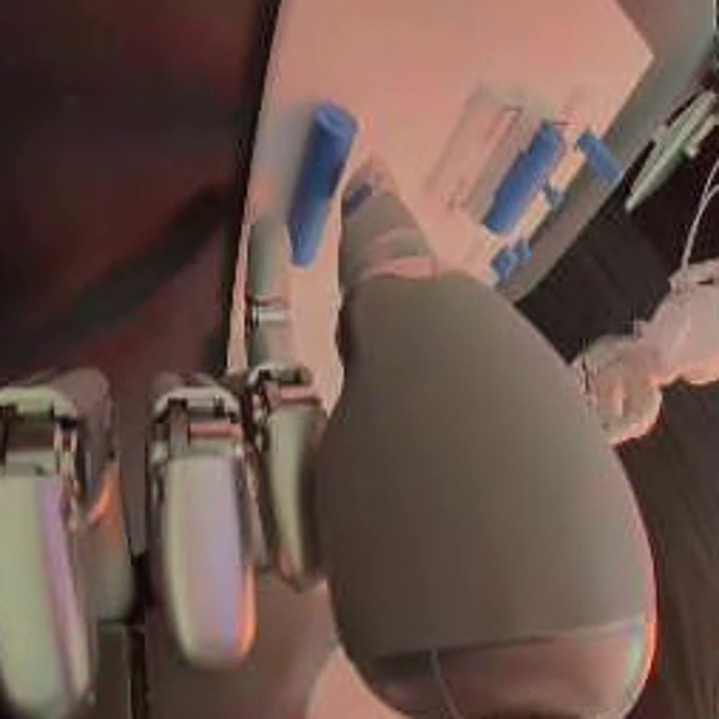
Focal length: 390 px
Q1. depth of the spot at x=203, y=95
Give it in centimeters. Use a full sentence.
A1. Along the camera's viewing axis, the spot at x=203, y=95 is 9.0 cm out.

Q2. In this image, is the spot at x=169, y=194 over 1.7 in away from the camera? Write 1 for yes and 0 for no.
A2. 1

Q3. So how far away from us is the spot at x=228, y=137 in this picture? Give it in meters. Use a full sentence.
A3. The spot at x=228, y=137 lies at roughly 0.106 m from the camera.

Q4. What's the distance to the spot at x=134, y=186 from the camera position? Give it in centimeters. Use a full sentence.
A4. In camera coordinates, the spot at x=134, y=186 has a depth of 9.5 cm.

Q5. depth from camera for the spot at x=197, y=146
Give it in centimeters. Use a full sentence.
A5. The estimated depth of the spot at x=197, y=146 from the camera is 10.1 cm.

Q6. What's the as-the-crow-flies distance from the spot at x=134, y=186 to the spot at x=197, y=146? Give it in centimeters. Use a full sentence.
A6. The actual distance between the spot at x=134, y=186 and the spot at x=197, y=146 is close to 2.1 cm.

